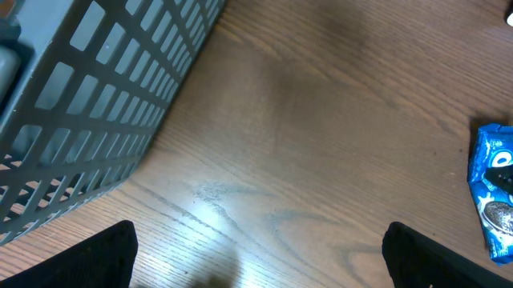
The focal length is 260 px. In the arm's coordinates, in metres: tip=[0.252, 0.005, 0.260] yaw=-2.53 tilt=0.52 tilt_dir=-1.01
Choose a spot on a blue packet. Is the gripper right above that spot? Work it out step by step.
Blue packet: at (492, 155)
Spot straight below the gripper: (251, 180)
Offset right in the picture ≈ 0.331 m
Offset up in the picture ≈ 0.039 m
Picture right, in the arm's axes = (cos(yaw), sin(yaw)) = (cos(-2.53), sin(-2.53)) = (-0.819, -0.574)
Picture up, in the arm's axes = (-sin(yaw), cos(yaw)) = (0.574, -0.819)
Move = offset right × picture right + offset up × picture up = 0.331 × (-0.819, -0.574) + 0.039 × (0.574, -0.819) = (-0.249, -0.222) m
New position = tip + move = (0.252, 0.005) + (-0.249, -0.222) = (0.003, -0.217) m
Length of the move = √((-0.249)² + (-0.222)²) = 0.334 m
Lined up (within 0.02 m)? 0.334 ≥ 0.02, so no
